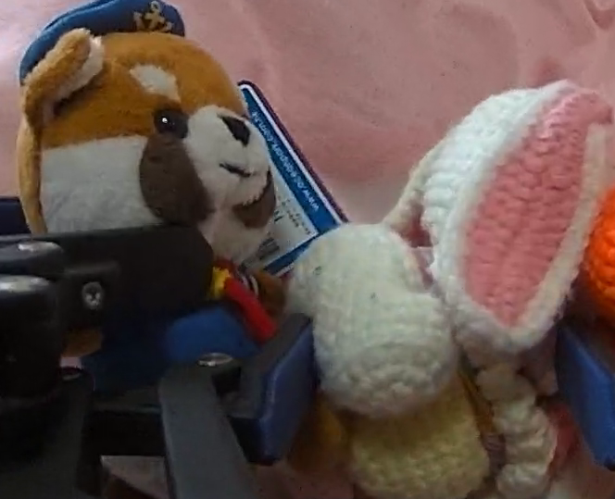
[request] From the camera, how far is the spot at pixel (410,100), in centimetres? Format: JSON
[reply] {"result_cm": 22.2}
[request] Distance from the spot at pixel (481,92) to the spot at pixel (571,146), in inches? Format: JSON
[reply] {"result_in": 3.7}
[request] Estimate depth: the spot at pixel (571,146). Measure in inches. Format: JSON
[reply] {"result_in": 5.2}
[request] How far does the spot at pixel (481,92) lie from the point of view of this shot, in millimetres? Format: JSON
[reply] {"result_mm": 222}
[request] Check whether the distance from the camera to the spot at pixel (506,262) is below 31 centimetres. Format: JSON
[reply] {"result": true}
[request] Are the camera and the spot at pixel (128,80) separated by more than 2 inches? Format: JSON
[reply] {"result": true}
